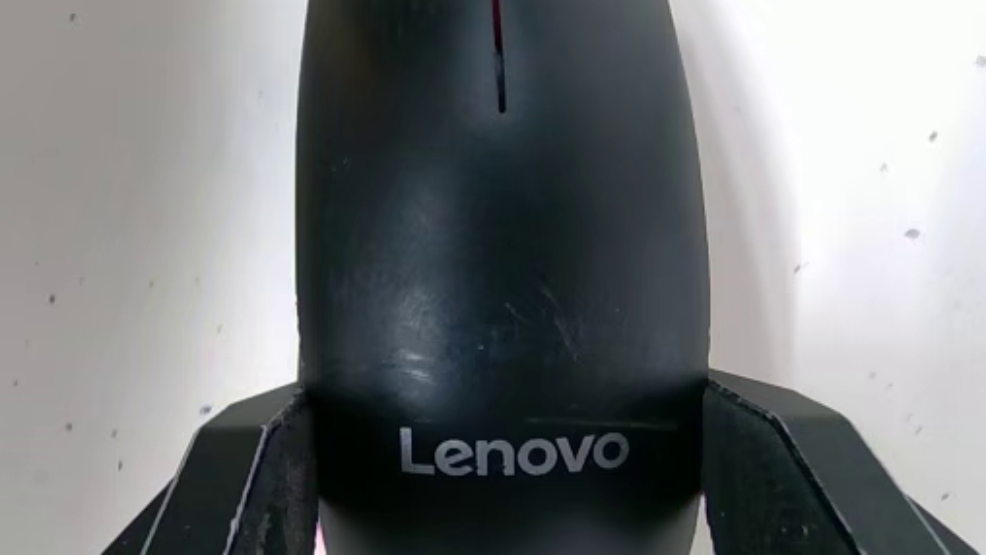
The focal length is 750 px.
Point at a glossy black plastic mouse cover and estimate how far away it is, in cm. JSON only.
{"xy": [503, 276], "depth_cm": 8.7}
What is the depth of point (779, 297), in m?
0.127
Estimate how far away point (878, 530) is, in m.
0.060
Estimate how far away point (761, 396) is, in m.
0.082
